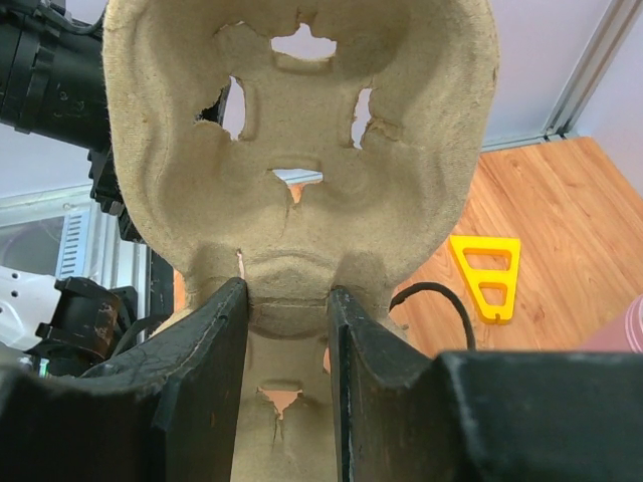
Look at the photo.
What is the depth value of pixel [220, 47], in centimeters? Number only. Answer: 13.6
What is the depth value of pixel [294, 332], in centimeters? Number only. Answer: 15.1
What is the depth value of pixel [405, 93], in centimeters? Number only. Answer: 12.9
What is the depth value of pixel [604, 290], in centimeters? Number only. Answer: 57.9
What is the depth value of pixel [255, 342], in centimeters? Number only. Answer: 15.6
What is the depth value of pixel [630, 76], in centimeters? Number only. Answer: 65.4
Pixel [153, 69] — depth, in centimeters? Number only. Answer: 11.0
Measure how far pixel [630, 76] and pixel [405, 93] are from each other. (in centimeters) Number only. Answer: 71.1
